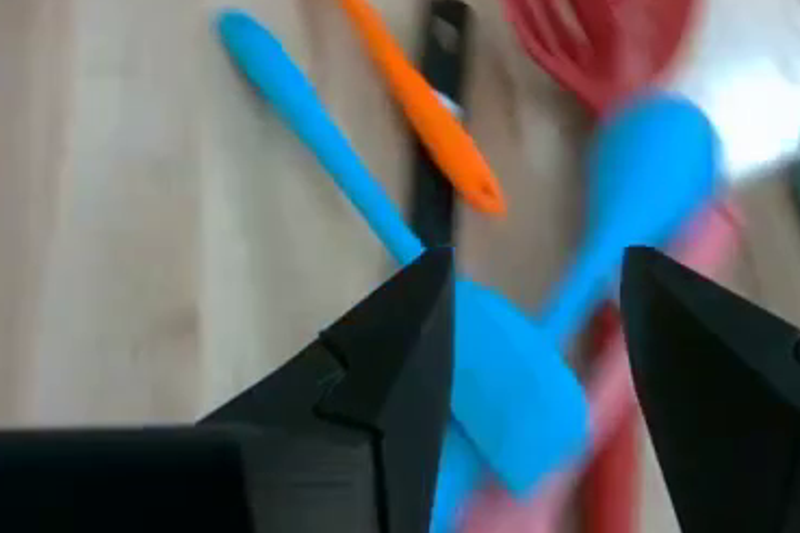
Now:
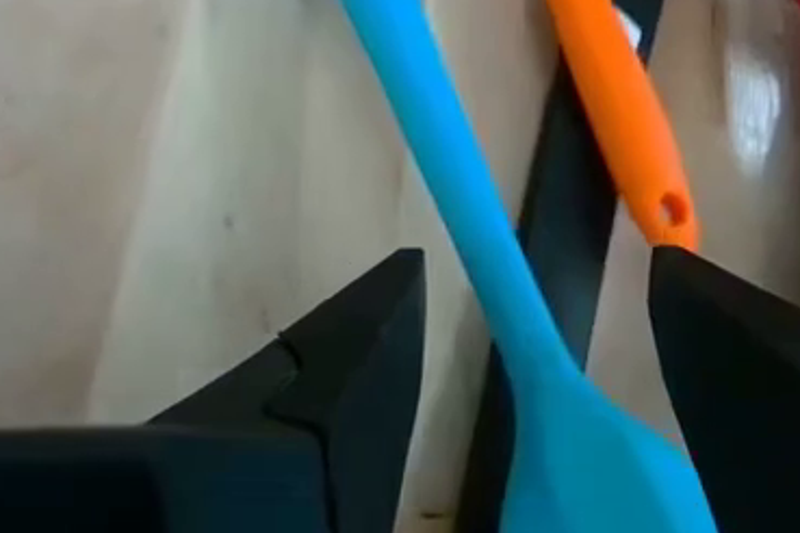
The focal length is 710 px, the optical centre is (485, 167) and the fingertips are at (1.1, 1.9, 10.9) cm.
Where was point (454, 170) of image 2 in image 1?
[365, 193]
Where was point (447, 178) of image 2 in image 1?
[363, 198]
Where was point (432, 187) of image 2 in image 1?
[356, 203]
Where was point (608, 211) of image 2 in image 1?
[448, 197]
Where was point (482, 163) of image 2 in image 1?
[379, 187]
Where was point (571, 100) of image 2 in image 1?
[421, 147]
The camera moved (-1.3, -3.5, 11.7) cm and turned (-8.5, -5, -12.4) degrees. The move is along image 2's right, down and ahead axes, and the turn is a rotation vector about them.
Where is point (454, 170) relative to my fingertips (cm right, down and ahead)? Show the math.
In image 1: (365, 193)
Lens distortion: small
Without the rotation = (365, 193) rotated by (8.5, 5, 12.4) degrees = (435, 69)
Parallax in y = 69 - 170 = -101 px
Pixels from centre = 69 - 167 = -98 px
Depth = (focal length · move down - pixels from centre · move ahead) / parallax = (710 · (-3.5) - (-98) · 11.7) / (-101) = (-2485 - (-1146.6)) / (-101) = -1338.4 / (-101) = 13.3 cm
Right of the camera = (x - centre x) · depth / focal length = (454 - 485) · 13.3 / 710 = -0.6 cm
Down from the camera = (y - centre y) · depth / focal length = (170 - 167) · 13.3 / 710 = 0.1 cm
From the fingertips = (right, down, depth) - fingertips = (-0.6, 0.1, 13.3) - (1.1, 1.9, 10.9) = (-1.7, -1.8, 2.4) cm
If I closed now, would that point be between the fingertips? no
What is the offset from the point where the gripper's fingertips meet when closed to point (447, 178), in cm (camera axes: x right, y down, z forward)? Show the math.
In image 1: (363, 198)
Lens distortion: small
Without the rotation = (363, 198) rotated by (8.5, 5, 12.4) degrees = (433, 73)
Parallax in y = 73 - 178 = -105 px
Pixels from centre = 73 - 167 = -94 px
Depth = (focal length · move down - pixels from centre · move ahead) / parallax = (710 · (-3.5) - (-94) · 11.7) / (-105) = (-2485 - (-1099.8)) / (-105) = -1385.2 / (-105) = 13.2 cm
Right of the camera = (x - centre x) · depth / focal length = (447 - 485) · 13.2 / 710 = -0.7 cm
Down from the camera = (y - centre y) · depth / focal length = (178 - 167) · 13.2 / 710 = 0.2 cm
From the fingertips = (right, down, depth) - fingertips = (-0.7, 0.2, 13.2) - (1.1, 1.9, 10.9) = (-1.8, -1.7, 2.3) cm
If I closed now, would that point be between the fingertips? no
